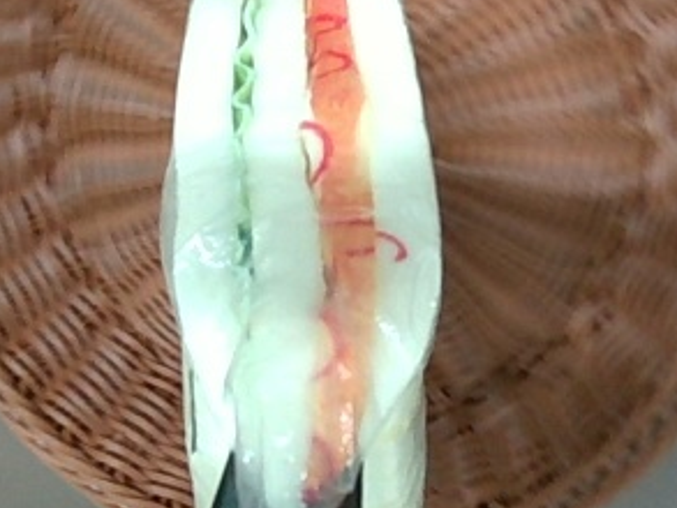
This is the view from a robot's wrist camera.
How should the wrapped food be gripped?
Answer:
Gently, without squashing it.
Estimate how far from the lens the sandwich at 303,250 is.
Answer:
Around 6.3 inches.
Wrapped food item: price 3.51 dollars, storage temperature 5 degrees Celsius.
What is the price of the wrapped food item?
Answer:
The wrapped food item costs 3.51 dollars.
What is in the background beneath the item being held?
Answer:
A brown woven basket.
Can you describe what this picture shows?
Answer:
A gripper is holding a plastic-wrapped white-bread sandwich with green and orange fillings over a round brown woven basket.
